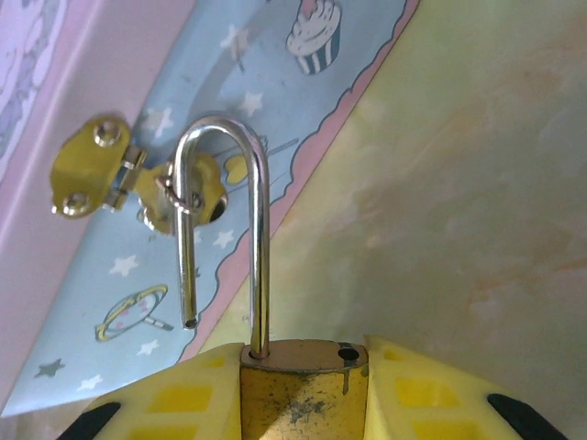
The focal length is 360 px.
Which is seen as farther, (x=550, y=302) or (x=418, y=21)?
(x=418, y=21)

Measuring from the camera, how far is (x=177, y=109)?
7.8cm

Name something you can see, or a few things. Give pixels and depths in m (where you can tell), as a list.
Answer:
- staple [184,196]: 0.084 m
- shackle [259,230]: 0.079 m
- tin [111,276]
- padlock [303,403]: 0.071 m
- hasp [93,169]: 0.070 m

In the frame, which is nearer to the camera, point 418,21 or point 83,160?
point 83,160

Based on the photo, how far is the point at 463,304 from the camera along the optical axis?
85 millimetres

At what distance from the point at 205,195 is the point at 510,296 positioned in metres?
0.075

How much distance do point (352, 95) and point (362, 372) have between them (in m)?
0.079

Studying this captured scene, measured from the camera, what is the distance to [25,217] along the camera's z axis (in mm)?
68

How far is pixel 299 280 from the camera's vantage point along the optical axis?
11.5 centimetres

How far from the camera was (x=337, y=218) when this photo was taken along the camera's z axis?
110 millimetres

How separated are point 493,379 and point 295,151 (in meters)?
0.078

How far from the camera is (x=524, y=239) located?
80 millimetres

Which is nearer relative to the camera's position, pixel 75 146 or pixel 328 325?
pixel 75 146

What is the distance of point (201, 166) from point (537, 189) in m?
0.078

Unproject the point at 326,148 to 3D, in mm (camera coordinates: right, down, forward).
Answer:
(10, -24, 116)

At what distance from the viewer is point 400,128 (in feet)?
0.336

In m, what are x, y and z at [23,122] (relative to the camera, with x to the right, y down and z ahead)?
(-0.054, -0.019, 0.070)

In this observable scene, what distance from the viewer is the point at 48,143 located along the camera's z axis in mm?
65
